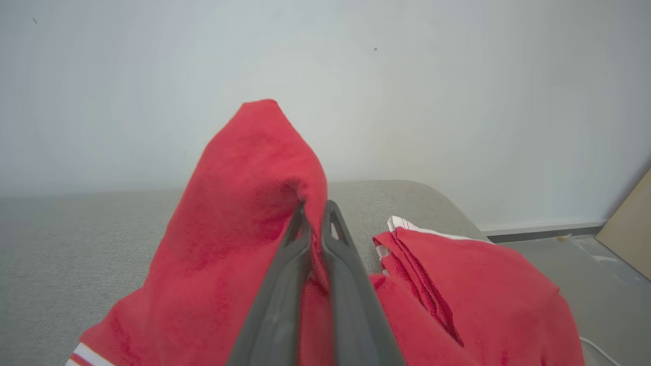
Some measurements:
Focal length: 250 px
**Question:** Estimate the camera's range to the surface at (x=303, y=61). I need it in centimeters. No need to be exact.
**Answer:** 46 cm

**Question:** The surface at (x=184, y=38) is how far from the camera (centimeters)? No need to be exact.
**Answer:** 42 cm

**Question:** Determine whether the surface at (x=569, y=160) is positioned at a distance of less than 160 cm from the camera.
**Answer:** yep

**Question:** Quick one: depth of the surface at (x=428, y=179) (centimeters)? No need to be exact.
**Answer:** 63 cm

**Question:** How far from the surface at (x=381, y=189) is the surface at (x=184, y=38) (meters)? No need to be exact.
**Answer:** 0.43 m

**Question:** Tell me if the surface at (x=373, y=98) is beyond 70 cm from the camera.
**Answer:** nope

